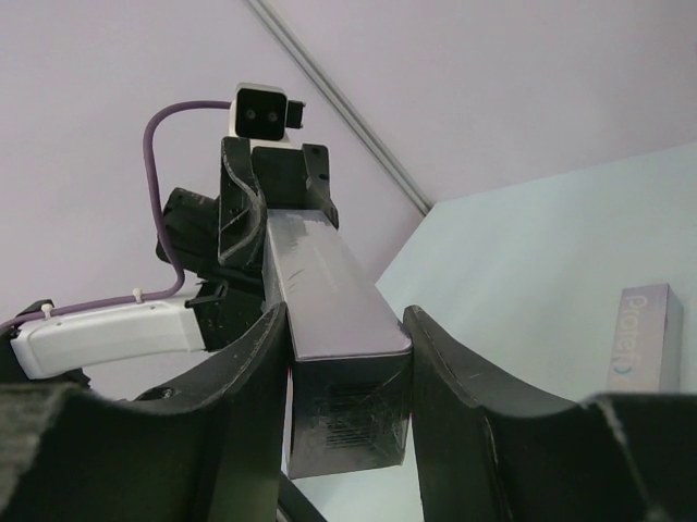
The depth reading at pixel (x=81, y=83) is 0.75 m.
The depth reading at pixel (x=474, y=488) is 0.06 m.
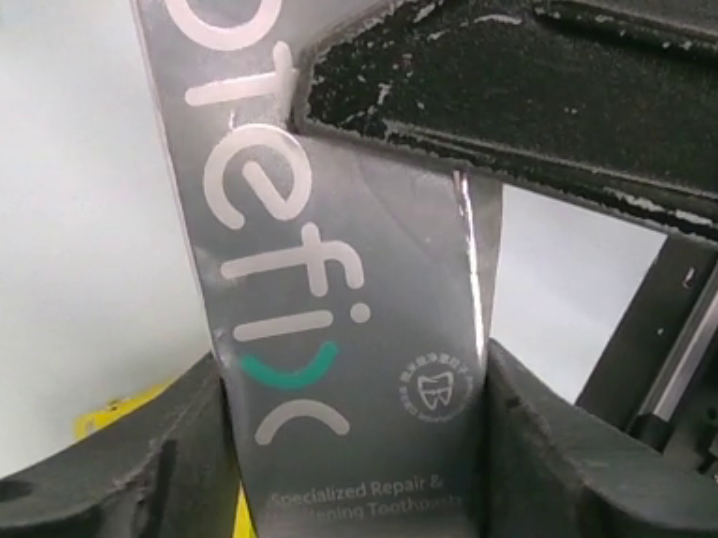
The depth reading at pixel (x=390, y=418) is 0.12 m.
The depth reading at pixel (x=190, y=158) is 0.11 m.
